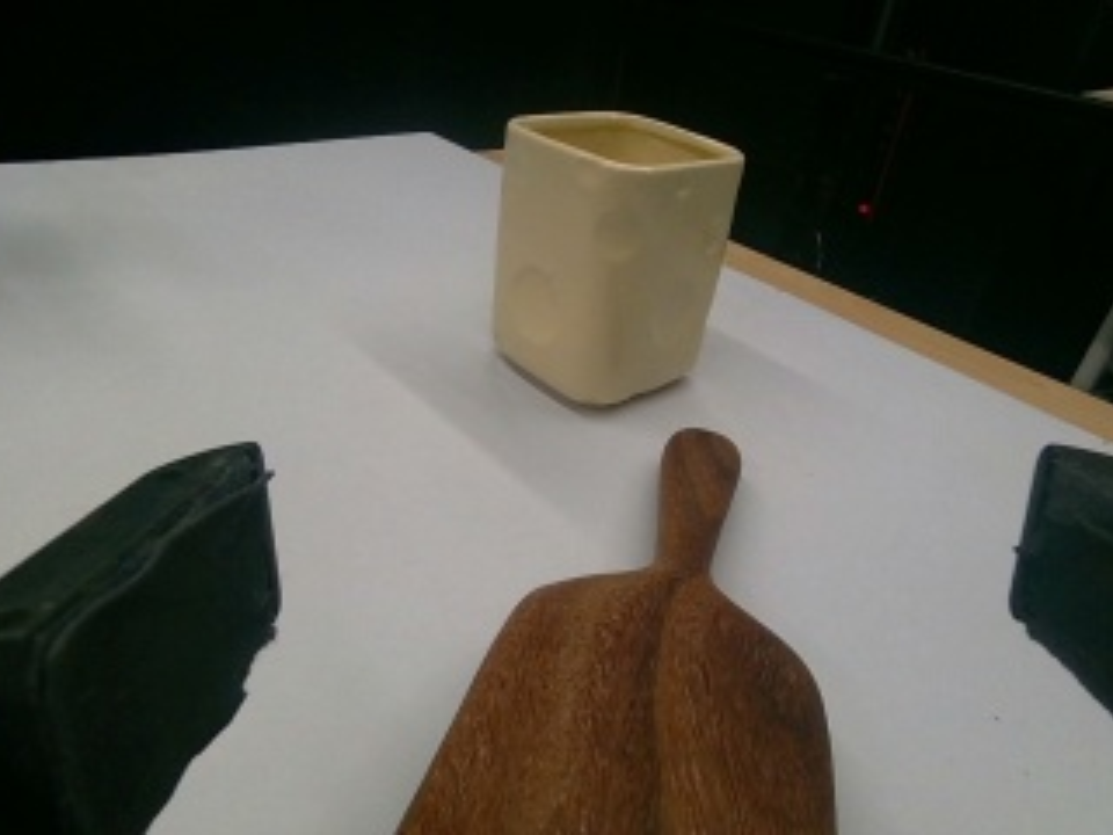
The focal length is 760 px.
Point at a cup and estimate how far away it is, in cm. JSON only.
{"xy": [620, 182], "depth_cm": 27.7}
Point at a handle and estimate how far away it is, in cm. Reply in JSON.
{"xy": [704, 460], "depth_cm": 27.2}
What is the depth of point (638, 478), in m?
0.300
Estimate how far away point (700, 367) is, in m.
0.386
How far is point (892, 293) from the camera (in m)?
1.867
